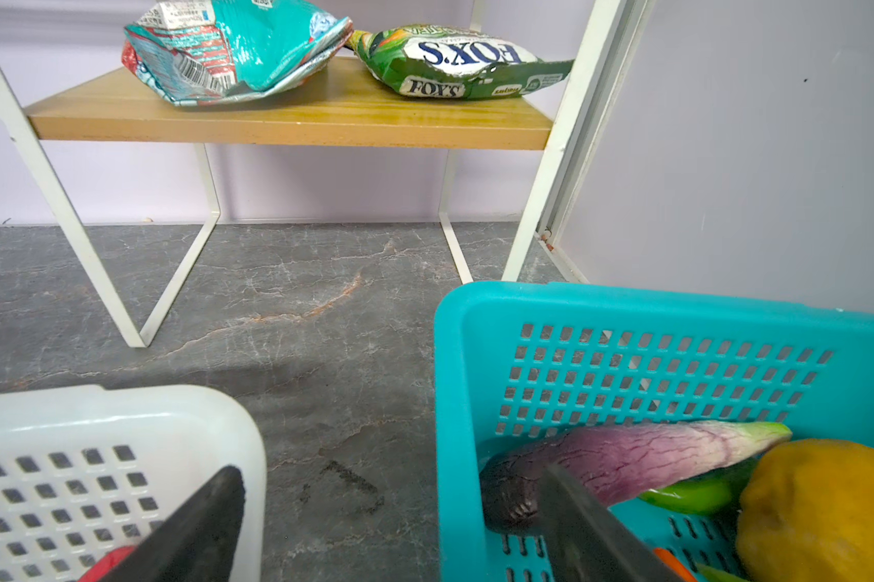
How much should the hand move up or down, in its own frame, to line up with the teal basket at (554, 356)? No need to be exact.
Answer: The TCP, moving up or down in the end effector's frame to center on the teal basket at (554, 356), needs to go 0.04 meters down.
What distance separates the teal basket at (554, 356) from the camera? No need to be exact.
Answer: The teal basket at (554, 356) sits 0.20 meters from the camera.
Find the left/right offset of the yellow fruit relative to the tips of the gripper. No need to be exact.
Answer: For the fingers to line up with the yellow fruit, the hand should shift 0.18 meters right.
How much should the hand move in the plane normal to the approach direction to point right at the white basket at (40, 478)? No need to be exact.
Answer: The alignment correction needed for the white basket at (40, 478) in the tool frame is 0.13 meters left and 0.03 meters down.
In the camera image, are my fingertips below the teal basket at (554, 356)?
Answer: Yes.
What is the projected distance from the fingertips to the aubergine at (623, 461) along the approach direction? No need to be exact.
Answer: The approach depth from the fingertips to the aubergine at (623, 461) is about 0.06 meters.
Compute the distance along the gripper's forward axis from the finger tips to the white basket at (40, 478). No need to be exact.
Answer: The approach-axis offset between the TCP and the white basket at (40, 478) is 0.02 meters.
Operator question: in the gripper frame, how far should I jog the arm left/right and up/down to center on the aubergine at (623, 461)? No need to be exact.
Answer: The in-plane displacement from the gripper axis to the aubergine at (623, 461) amounts to 0.12 meters right and 0.07 meters down.
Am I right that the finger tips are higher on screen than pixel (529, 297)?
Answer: No.
